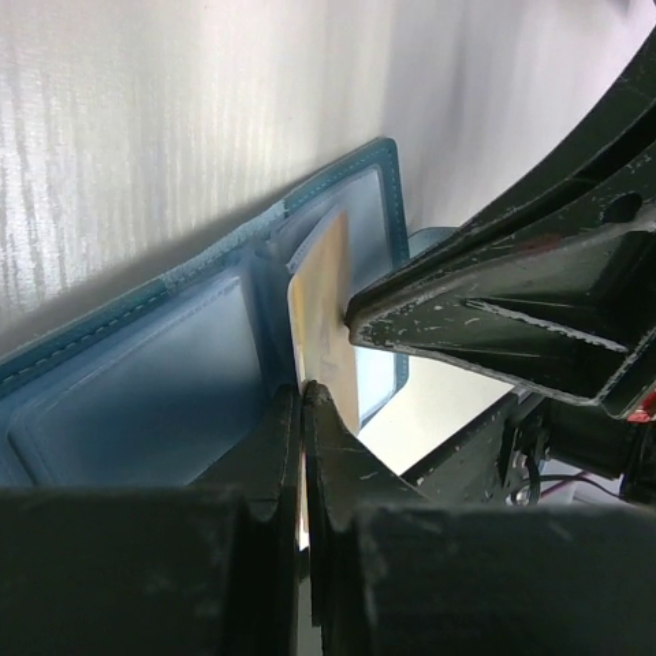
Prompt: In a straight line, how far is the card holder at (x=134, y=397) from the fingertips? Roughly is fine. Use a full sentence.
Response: The straight-line distance between the gripper tips and the card holder at (x=134, y=397) is 5 centimetres.

